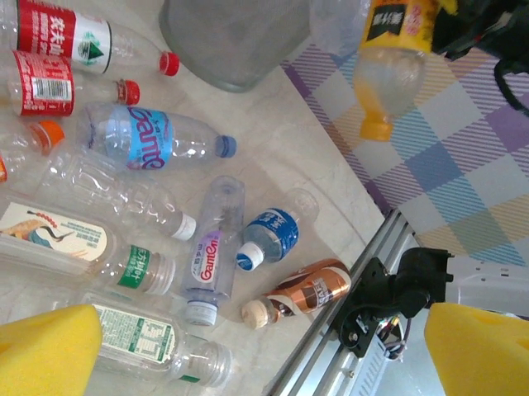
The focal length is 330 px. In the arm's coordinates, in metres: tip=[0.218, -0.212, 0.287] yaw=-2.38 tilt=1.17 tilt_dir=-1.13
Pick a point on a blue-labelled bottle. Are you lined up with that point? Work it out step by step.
Blue-labelled bottle: pixel (270, 235)
Spot straight below the gripper: (70, 387)
Offset right in the image: about 0.169 m
Offset up in the image: about 0.170 m
Image right, in the arm's axes = (cos(yaw), sin(yaw)) = (cos(-2.38), sin(-2.38)) = (-0.724, -0.690)
Image up, in the arm's axes = (-sin(yaw), cos(yaw)) = (0.690, -0.724)
Move = offset right * image right + offset up * image up = 0.169 * (-0.724, -0.690) + 0.170 * (0.690, -0.724) = (-0.005, -0.240) m
Target = tip + move = (0.218, -0.212) + (-0.005, -0.240) = (0.213, -0.452) m
Distance to move = sqrt((-0.005)^2 + (-0.240)^2) = 0.240 m
Lined up (within 0.02 m)? 0.240 >= 0.02, so no
